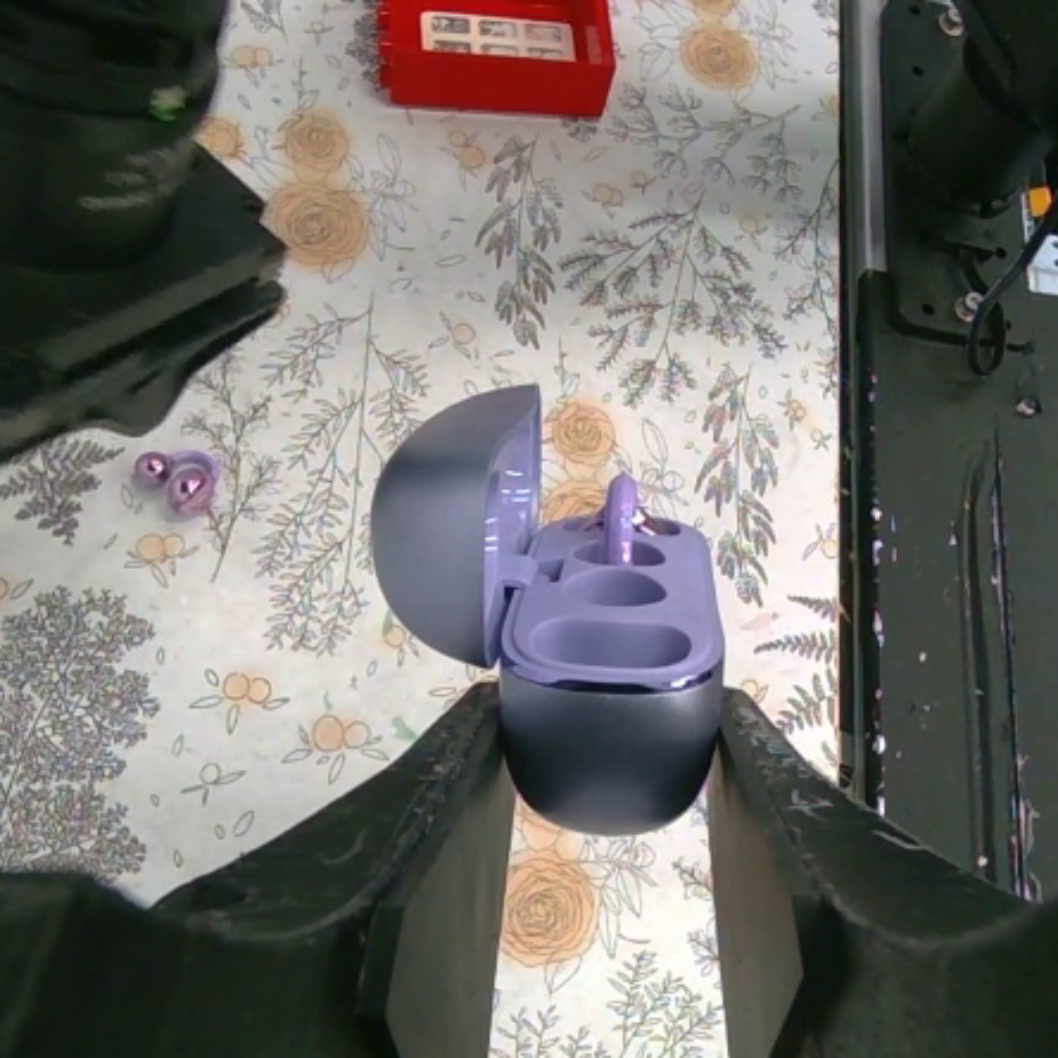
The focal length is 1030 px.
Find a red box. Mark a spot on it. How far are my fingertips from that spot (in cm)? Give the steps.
Where the fingertips would meet: at (608, 710), depth ≈ 14.9 cm
Red box: at (438, 82), depth ≈ 44.4 cm
Forward = object depth − fingertip depth = 44.4 − 14.9 = 29.5 cm
Right of the fingertips ≈ -7.8 cm
Down from the fingertips ≈ -23.7 cm
Straight-line distance = √(forward² + right² + down²) = √(29.5² + (-7.8)² + (-23.7)²) = 38.6 cm
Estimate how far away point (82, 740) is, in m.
0.348
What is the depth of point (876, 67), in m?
0.516
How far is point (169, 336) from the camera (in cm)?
23.8
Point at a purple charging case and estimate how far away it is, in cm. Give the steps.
Pixel: (509, 593)
Edges: (438, 416), (698, 788)
Span in the image = √((698 − 438)² + (788 − 416)²) = 454 px
Actual span ≈ 5.6 cm
Depth = focal length × actual span / span in the image = 1030 × 5.6 / 454 = 12.7 cm
